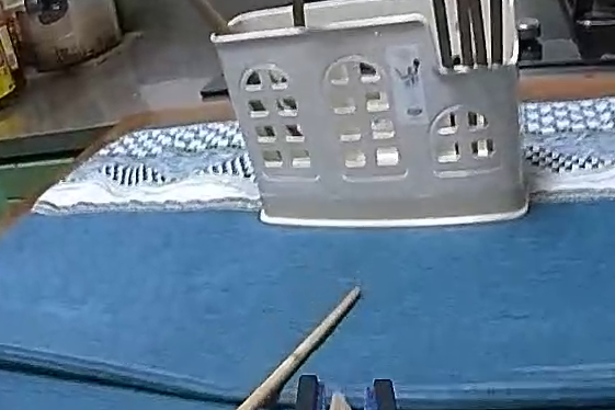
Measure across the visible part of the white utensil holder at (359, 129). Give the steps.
Real span ≈ 18.7 cm
Edge pixels: (237, 119), (517, 102)
Span in pixels = √((517 − 237)² + (119 − 102)²) = 281 px
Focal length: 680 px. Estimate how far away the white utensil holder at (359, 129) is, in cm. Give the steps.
Distance from the camera = focal length × real span / span in pixels = 680 × 18.7 / 281 = 45.3 cm
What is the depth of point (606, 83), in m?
0.63
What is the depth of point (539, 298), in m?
0.36
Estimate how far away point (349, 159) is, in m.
0.44
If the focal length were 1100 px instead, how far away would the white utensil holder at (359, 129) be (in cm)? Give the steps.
Distance from the camera = focal length × real span / span in pixels = 1100 × 18.7 / 281 = 73.2 cm
